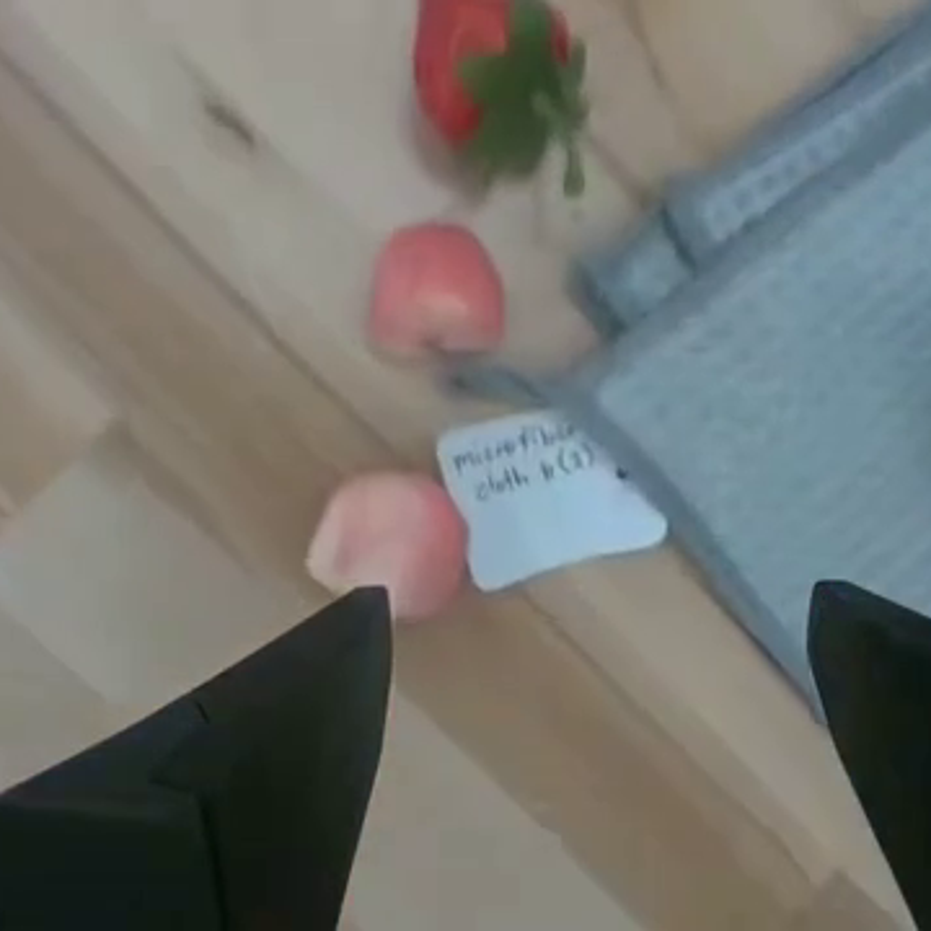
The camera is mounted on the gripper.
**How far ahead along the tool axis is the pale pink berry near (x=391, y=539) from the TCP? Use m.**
0.069m

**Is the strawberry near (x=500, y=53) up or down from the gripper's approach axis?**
up

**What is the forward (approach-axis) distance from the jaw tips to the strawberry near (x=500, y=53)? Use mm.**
83mm

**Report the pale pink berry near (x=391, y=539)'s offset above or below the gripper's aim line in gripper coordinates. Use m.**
0.022m down

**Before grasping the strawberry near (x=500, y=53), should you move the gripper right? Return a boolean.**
false

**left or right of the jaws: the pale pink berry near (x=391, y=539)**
left

